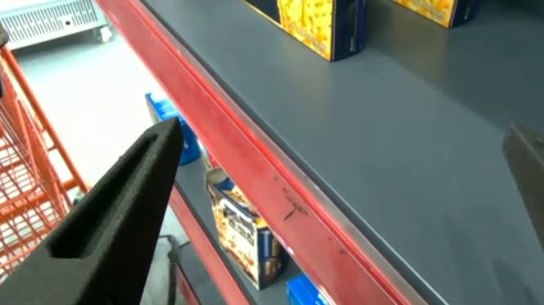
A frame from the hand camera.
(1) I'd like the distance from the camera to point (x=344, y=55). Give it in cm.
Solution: 34.1 centimeters.
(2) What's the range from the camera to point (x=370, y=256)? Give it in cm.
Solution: Maybe 21.4 centimeters.
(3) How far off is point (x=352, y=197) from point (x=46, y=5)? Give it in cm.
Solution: That's roughly 190.6 centimeters.
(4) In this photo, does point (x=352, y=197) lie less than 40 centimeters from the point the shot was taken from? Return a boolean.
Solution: True
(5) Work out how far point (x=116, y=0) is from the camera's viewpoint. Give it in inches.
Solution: Roughly 18.8 inches.
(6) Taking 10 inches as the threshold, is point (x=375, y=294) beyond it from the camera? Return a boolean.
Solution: False
